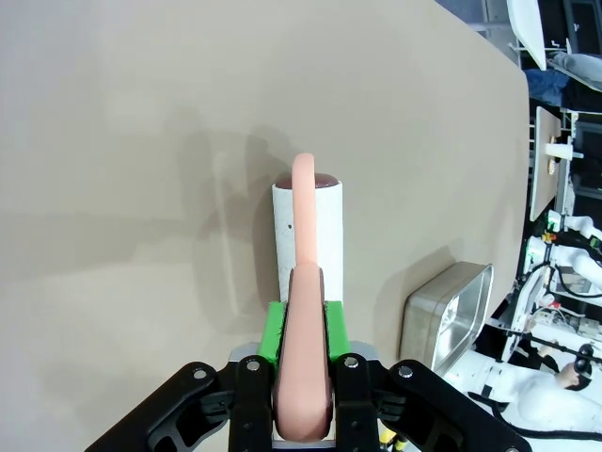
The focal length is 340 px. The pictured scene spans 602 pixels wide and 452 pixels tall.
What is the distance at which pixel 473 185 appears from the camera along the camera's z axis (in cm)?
48.0

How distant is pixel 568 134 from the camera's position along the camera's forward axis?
304.0cm

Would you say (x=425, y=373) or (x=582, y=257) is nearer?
(x=425, y=373)

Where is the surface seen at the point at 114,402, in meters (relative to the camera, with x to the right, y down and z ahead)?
(-0.119, 0.110, 0.178)

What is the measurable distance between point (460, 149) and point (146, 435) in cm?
47.3

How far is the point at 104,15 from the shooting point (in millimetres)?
135

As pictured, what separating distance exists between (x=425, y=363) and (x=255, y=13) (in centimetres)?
39.1

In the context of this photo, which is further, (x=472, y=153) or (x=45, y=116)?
(x=472, y=153)

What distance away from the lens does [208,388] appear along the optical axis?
9.7cm

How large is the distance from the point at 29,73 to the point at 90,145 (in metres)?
0.053

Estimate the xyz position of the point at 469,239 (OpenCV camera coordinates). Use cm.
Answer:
(27.5, 1.4, 50.7)

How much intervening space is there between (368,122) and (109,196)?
0.218 m

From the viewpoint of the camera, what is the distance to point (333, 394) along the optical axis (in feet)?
0.335

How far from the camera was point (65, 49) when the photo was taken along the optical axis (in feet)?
0.417

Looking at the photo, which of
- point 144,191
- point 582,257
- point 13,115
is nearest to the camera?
point 13,115

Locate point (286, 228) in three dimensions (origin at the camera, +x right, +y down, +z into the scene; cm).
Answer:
(-0.8, -0.2, 20.7)

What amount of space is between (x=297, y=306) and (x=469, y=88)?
17.76 inches

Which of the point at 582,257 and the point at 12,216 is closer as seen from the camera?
the point at 12,216

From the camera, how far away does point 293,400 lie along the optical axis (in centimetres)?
9.7

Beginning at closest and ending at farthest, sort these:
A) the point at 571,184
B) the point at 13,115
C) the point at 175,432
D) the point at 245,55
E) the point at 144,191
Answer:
the point at 175,432 < the point at 13,115 < the point at 144,191 < the point at 245,55 < the point at 571,184

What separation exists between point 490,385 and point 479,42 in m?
0.809

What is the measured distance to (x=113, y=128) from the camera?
156 mm

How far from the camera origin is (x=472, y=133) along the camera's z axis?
454mm
